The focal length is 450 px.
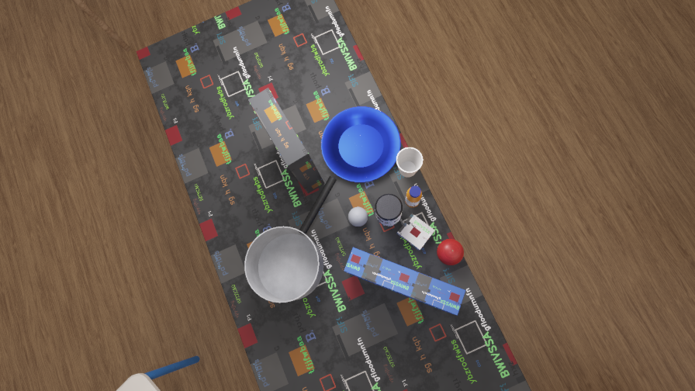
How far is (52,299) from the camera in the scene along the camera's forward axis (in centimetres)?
199.7

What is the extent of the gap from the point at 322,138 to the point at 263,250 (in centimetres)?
37.6

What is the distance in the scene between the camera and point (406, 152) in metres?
1.263

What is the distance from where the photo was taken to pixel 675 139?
75.88 inches

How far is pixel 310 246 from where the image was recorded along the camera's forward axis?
50.88 inches

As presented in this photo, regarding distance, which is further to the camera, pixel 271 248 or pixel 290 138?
pixel 271 248

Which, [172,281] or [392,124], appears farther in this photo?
[172,281]

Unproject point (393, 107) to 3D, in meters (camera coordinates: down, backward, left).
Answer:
(-0.407, -2.061, -0.213)

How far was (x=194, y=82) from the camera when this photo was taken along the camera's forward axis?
143.9cm

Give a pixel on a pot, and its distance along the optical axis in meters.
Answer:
(286,259), 1.290 meters

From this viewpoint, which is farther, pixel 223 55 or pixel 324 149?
pixel 223 55

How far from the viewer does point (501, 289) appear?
6.080 ft

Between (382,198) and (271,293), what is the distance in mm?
419

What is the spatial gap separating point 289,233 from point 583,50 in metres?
1.654

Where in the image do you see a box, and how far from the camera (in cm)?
(415, 231), 125.4 cm

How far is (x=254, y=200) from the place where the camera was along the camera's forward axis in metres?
1.339

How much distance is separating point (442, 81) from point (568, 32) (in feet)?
2.068

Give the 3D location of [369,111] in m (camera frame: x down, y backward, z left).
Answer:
(-0.255, -1.350, -0.067)

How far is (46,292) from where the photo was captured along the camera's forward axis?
2.006 m
